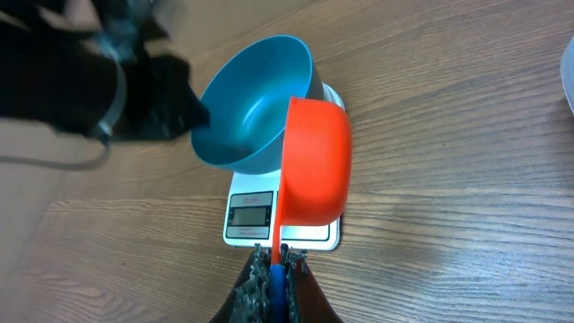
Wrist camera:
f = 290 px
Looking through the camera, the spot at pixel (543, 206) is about 0.218 metres away.
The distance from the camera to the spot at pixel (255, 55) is 0.359 metres.
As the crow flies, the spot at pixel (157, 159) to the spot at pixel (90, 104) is 0.406 metres.
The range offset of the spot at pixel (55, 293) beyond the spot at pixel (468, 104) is 0.277 metres.
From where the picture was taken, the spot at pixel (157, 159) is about 0.573 metres away.
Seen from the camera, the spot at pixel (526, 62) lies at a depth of 0.271 metres.
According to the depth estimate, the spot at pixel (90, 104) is 0.188 metres from the camera.
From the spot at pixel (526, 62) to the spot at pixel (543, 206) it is 0.142 metres.
